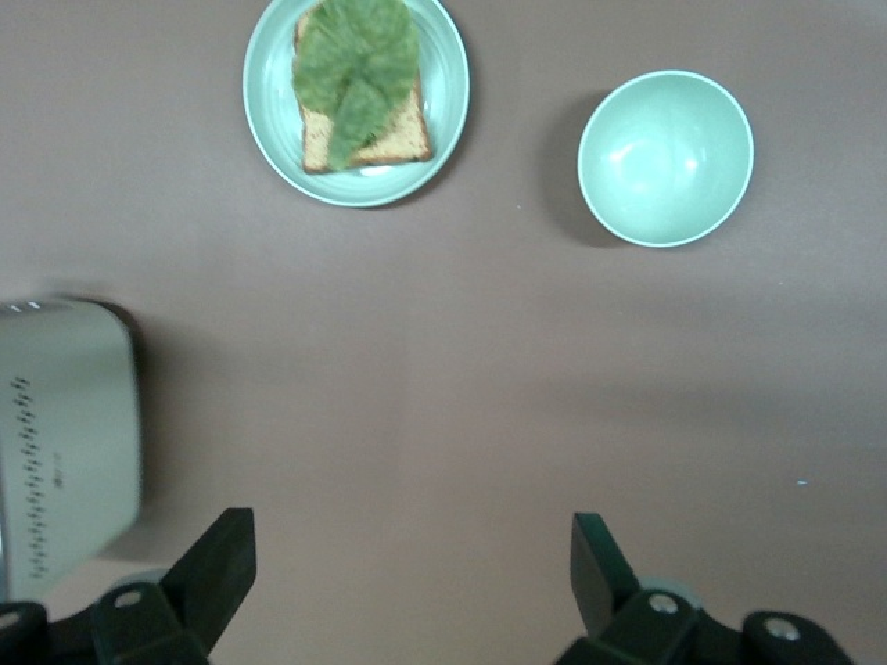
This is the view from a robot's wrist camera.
State the lateral offset of the sandwich plate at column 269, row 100 with respect to the gripper tips.
=> 15.2cm to the left
up or down, gripper frame, gripper line to the sandwich plate, how far
=> 24.9cm up
how much further does the gripper need to advance to be level with the sandwich plate
=> roughly 34.2cm
